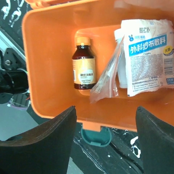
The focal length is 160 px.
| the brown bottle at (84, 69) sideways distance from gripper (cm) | 4.0 left |
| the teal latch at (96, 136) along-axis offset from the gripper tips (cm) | 1.3 |
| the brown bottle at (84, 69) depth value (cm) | 29.4 |
